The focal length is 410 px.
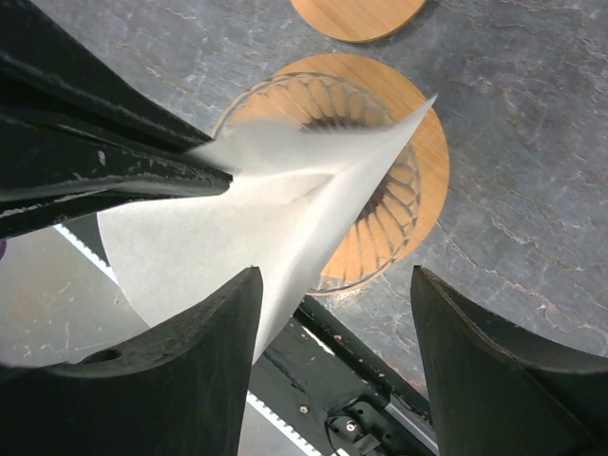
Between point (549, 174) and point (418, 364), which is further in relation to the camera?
point (418, 364)

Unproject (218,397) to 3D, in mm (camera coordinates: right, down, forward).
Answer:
(-20, 40, 99)

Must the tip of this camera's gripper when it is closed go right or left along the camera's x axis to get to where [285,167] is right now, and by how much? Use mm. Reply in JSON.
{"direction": "left", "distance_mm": 18}

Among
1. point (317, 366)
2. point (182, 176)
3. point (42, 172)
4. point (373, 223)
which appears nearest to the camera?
point (42, 172)

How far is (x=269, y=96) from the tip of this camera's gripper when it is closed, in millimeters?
115

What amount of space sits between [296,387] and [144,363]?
40.9cm

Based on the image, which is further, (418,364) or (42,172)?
(418,364)

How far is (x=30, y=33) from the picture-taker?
78mm

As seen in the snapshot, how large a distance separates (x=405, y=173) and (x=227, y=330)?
135mm

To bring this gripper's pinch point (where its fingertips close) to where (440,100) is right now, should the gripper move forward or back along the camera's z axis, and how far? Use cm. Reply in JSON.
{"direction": "forward", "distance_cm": 17.6}

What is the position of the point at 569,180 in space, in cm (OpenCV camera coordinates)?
(21.5, -3.8, 31.1)

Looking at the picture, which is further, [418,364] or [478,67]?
[418,364]

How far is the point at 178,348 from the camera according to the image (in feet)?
0.270

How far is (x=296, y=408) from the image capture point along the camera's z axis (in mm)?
457

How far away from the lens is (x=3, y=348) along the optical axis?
57.8 cm

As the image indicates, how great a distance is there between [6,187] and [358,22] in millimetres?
289

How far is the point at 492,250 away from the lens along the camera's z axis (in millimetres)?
346

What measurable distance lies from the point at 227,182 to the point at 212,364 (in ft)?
0.192

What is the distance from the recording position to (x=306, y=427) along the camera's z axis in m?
0.460

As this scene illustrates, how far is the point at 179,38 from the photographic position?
380mm

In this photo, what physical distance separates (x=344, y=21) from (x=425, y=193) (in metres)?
0.175

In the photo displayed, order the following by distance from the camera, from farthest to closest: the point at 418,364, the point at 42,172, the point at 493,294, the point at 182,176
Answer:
1. the point at 418,364
2. the point at 493,294
3. the point at 182,176
4. the point at 42,172

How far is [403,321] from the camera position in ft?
1.289

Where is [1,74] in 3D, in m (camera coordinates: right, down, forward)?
(-0.052, -0.026, 0.075)

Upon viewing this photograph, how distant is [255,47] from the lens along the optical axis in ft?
1.183

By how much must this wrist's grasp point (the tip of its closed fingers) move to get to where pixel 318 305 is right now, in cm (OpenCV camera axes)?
(0.4, 6.2, 27.4)

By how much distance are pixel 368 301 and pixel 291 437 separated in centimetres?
20.4
